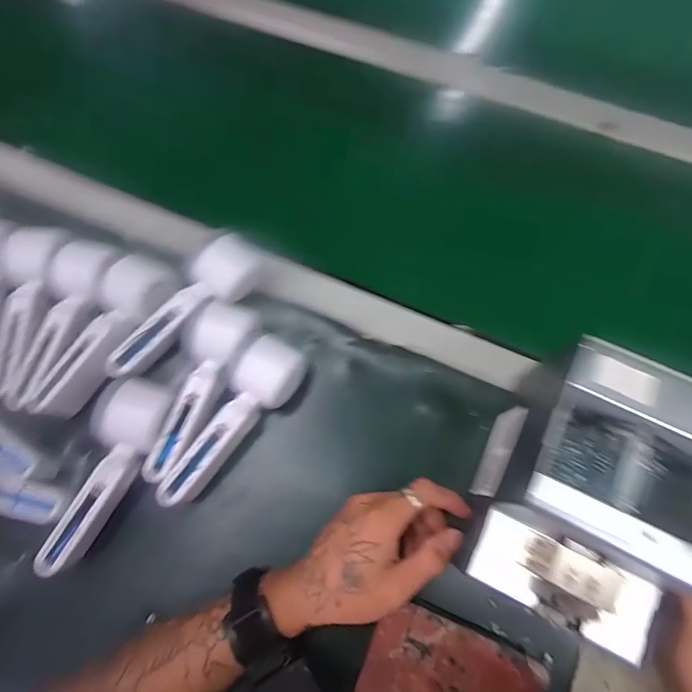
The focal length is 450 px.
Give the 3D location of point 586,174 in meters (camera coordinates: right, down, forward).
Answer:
(0.301, -0.215, 0.567)

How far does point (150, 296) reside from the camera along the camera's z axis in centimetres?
42.6

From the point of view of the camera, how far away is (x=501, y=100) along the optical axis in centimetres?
57.2

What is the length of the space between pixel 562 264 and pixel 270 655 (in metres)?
0.550

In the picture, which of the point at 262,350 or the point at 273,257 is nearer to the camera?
the point at 262,350

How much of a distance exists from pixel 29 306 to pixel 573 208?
2.068ft

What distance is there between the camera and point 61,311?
1.414 ft

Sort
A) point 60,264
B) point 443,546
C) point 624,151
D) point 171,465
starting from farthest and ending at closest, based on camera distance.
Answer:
1. point 624,151
2. point 60,264
3. point 171,465
4. point 443,546

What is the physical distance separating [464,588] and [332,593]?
12.9 cm

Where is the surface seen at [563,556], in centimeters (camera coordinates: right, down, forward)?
(14.8, 14.2, 30.7)

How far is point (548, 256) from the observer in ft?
1.993

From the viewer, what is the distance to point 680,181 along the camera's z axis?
51.7 centimetres

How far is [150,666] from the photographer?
1.079 feet

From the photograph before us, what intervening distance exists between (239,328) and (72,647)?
13.70 inches

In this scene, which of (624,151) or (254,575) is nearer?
(254,575)

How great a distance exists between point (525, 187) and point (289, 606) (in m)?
0.552

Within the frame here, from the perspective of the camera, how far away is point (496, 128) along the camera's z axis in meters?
0.574

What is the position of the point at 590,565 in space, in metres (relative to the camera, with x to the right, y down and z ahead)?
(0.164, 0.148, 0.305)

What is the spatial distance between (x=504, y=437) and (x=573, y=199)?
0.365 metres

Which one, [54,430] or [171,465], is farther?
[54,430]

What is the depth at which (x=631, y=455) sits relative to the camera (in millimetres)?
294

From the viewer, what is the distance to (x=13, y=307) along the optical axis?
0.431 m

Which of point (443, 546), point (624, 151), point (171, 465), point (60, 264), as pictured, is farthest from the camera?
point (624, 151)
